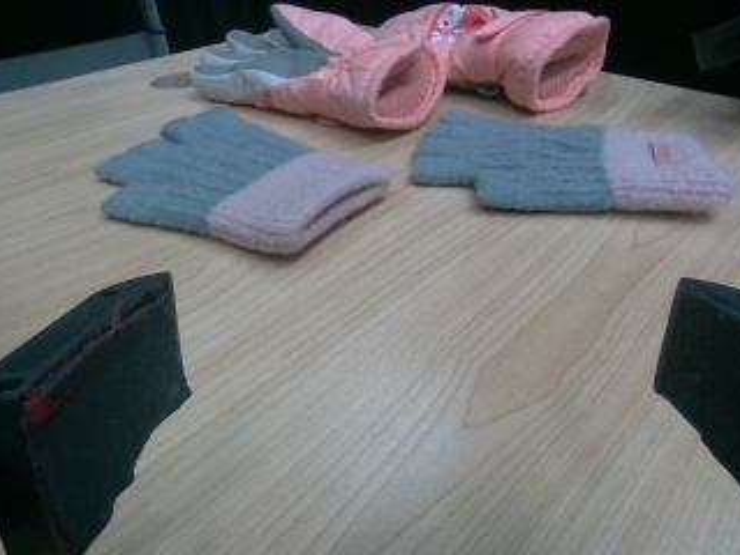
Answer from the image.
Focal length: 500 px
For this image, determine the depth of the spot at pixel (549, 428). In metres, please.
approx. 0.149 metres

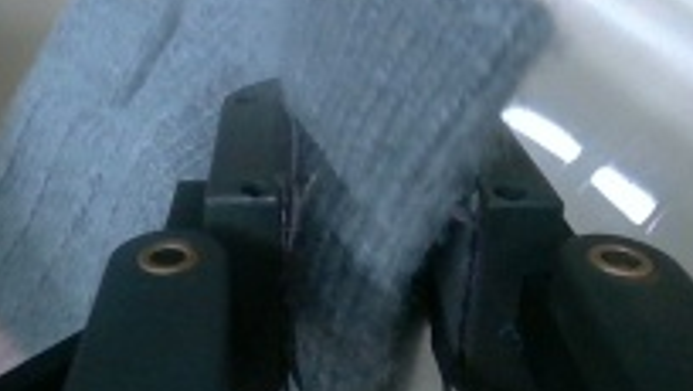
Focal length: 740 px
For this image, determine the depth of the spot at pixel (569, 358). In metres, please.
approx. 0.071 metres

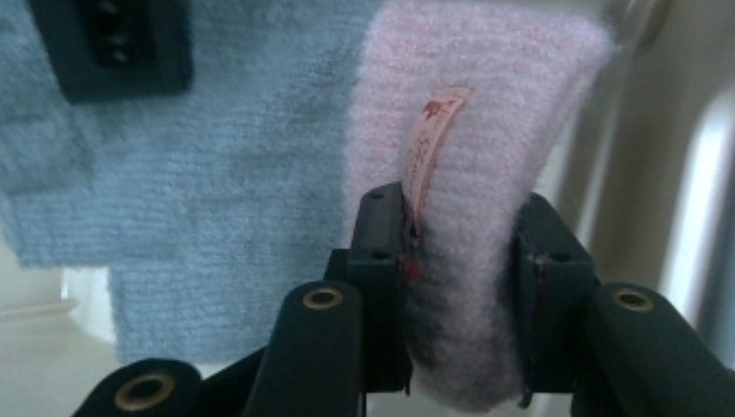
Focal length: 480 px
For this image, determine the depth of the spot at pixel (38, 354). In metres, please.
approx. 0.208 metres

